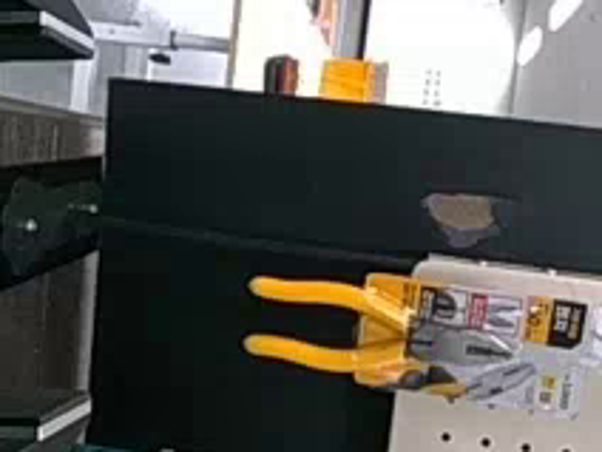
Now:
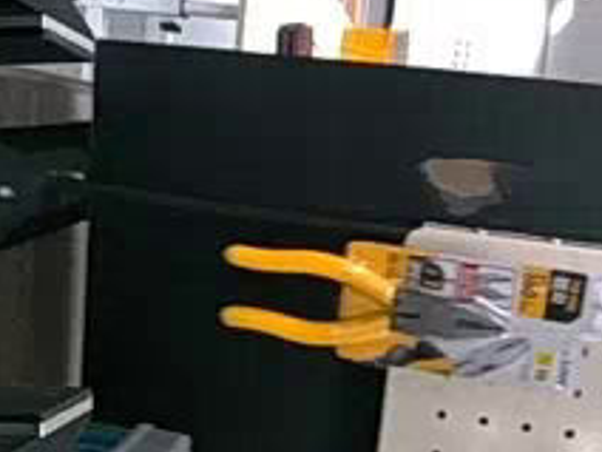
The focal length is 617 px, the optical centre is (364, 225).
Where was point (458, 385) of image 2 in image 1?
[461, 408]
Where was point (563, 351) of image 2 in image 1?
[565, 374]
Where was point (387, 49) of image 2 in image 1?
[367, 80]
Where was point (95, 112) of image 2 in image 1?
[107, 147]
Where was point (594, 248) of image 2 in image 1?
[587, 279]
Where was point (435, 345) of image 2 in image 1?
[447, 370]
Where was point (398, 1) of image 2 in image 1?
[371, 30]
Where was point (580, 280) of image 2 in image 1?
[580, 308]
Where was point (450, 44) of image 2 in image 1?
[421, 73]
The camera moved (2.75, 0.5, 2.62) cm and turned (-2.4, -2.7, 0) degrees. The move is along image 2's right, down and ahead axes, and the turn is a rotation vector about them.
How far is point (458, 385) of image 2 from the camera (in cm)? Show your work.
Match in image 1: (461, 408)
Lens distortion: small
Corrected for the turn = (461, 408) rotated by (2.4, 2.7, 0) degrees = (490, 382)
Parallax in x = 490 - 458 = 32 px
Pixels from centre = 490 - 364 = 126 px
Depth = (focal length * move right - pixels from centre * move ahead) / parallax = (617 * 2.75 - 126 * 2.62) / 32 = (1696.75 - 330.12) / 32 = 1366.63 / 32 = 42.7 cm
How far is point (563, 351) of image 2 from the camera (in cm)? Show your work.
Match in image 1: (565, 374)
Lens distortion: small
Corrected for the turn = (565, 374) rotated by (2.4, 2.7, 0) degrees = (596, 349)
Parallax in x = 596 - 563 = 33 px
Pixels from centre = 596 - 364 = 232 px
Depth = (focal length * move right - pixels from centre * move ahead) / parallax = (617 * 2.75 - 232 * 2.62) / 33 = (1696.75 - 607.84) / 33 = 1088.91 / 33 = 33.0 cm
